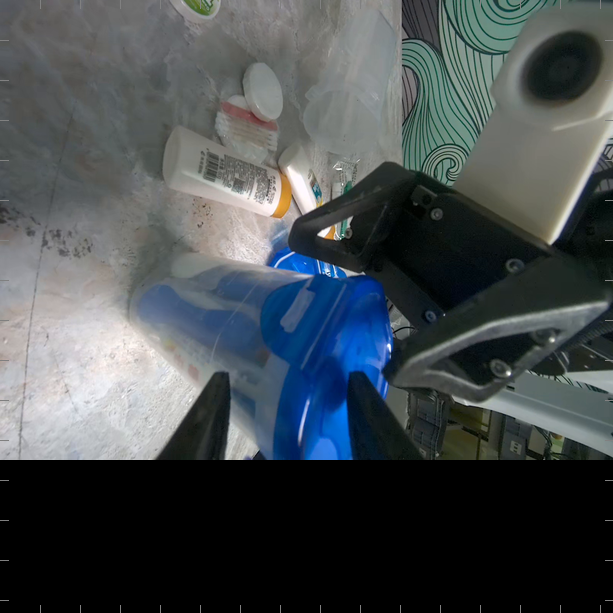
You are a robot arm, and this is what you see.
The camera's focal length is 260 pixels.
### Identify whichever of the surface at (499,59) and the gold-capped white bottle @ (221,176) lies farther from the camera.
the surface at (499,59)

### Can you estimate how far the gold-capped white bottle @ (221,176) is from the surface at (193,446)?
15.7 cm

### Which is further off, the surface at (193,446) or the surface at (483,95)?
the surface at (483,95)

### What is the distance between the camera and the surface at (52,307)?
13.0 cm

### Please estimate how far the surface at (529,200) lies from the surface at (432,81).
59.0 cm

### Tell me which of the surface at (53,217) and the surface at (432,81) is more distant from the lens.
the surface at (432,81)

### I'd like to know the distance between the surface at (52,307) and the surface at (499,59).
73.9 cm

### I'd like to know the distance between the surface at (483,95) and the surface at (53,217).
70.7 cm

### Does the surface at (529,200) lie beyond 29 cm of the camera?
no

